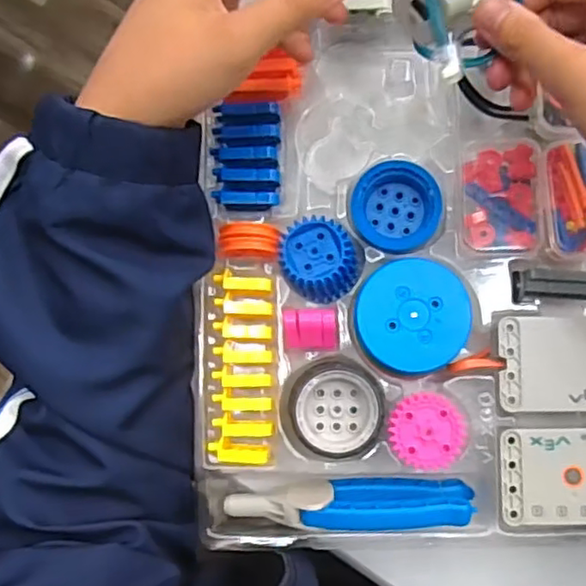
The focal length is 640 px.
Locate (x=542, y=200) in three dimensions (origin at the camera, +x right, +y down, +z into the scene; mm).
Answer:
(136, -50, 343)

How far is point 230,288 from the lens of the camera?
34.5 cm

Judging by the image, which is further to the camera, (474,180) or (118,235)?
(474,180)

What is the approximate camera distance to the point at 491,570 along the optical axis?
343 mm

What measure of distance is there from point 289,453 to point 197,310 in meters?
0.09

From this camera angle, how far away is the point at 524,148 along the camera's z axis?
0.35m

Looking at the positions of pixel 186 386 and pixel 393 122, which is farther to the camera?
pixel 393 122

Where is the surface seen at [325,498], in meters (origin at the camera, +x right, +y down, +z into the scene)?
(0.017, 0.110, 0.334)

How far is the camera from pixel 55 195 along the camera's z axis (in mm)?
285

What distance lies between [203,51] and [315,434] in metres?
0.19

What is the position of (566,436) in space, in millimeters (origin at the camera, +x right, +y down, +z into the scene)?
(144, 76, 320)

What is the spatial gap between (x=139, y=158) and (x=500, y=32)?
17.0cm

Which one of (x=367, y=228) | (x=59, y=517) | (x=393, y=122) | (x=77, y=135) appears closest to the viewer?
(x=77, y=135)

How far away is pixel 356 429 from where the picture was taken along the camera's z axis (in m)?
0.34

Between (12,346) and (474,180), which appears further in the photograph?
(474,180)

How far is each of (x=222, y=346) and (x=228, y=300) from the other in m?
0.03

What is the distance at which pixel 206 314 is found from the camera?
34.3 cm

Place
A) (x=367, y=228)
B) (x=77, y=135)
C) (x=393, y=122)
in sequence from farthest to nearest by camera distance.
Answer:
(x=393, y=122), (x=367, y=228), (x=77, y=135)

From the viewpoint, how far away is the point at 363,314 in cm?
33.4

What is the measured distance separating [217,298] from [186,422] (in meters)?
0.07

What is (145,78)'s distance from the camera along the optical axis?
27.6 cm

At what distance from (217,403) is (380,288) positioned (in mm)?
106

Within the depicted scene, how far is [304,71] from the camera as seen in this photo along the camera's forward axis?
1.200 ft
